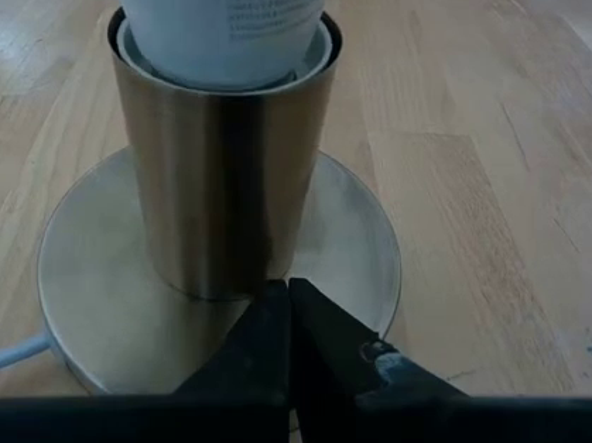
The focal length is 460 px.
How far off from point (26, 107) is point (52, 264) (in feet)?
0.315

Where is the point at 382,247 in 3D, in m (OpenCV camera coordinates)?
(0.026, 0.008, 0.144)

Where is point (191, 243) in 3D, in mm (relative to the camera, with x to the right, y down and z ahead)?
(-25, 5, 106)

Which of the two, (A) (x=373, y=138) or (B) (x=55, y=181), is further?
(A) (x=373, y=138)

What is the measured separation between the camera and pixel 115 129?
0.180m

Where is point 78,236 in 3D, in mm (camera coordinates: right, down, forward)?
(-65, 4, 130)

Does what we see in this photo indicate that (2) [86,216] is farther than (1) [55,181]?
No

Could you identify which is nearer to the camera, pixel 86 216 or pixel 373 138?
pixel 86 216

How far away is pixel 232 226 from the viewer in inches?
3.99

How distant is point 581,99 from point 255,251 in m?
0.196

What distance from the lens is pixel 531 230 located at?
169mm

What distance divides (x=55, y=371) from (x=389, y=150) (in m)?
0.143

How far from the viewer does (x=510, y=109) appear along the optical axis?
21.7cm

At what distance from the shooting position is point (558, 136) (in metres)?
0.208

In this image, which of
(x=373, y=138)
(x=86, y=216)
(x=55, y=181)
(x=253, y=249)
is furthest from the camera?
(x=373, y=138)

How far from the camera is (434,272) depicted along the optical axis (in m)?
0.152

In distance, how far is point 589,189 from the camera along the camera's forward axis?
0.187 metres

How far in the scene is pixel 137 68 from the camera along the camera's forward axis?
76 millimetres

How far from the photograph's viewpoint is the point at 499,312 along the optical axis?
145mm

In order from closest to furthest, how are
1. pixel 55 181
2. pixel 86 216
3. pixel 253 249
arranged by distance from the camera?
pixel 253 249 → pixel 86 216 → pixel 55 181

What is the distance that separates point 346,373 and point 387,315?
6.7 centimetres

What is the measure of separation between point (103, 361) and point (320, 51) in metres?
0.087

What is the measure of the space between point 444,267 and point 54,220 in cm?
12.4
